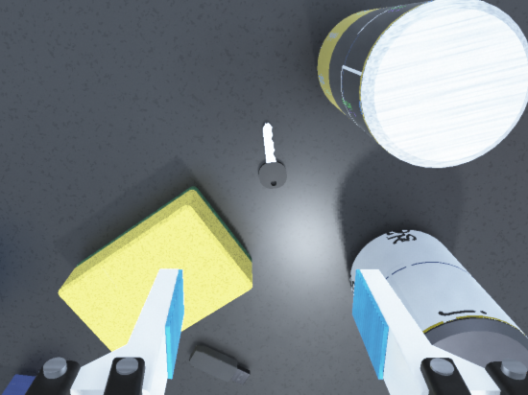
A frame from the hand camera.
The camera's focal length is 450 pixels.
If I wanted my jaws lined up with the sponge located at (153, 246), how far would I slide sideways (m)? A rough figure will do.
My estimate is 0.06 meters to the left.
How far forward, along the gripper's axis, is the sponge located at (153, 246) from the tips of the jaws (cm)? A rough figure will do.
Roughly 14 centimeters.
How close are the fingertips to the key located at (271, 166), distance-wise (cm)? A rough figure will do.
It's 17 centimeters.
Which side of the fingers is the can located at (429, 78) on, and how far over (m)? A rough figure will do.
Should be 0.06 meters to the right.
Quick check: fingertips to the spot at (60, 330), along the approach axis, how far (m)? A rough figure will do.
0.18 meters along the approach axis.
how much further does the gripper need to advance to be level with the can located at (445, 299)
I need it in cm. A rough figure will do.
The can located at (445, 299) is 8 centimeters ahead.
